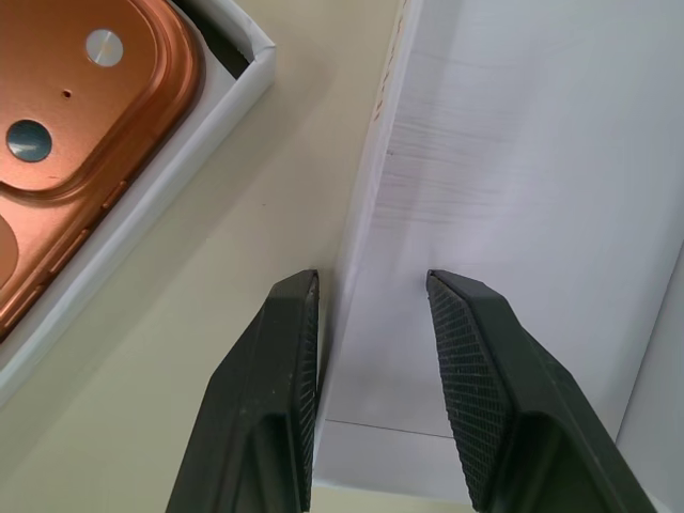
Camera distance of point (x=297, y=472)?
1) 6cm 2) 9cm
1
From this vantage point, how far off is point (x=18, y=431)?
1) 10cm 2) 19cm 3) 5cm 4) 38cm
1
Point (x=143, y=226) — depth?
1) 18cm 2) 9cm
2
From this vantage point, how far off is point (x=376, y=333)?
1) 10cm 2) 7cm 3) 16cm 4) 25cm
1
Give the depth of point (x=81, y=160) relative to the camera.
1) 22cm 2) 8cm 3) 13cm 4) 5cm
2
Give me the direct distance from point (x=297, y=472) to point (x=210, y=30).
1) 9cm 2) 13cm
1
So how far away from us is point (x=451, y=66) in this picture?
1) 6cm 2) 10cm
2
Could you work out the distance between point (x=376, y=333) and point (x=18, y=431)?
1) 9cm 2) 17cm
1
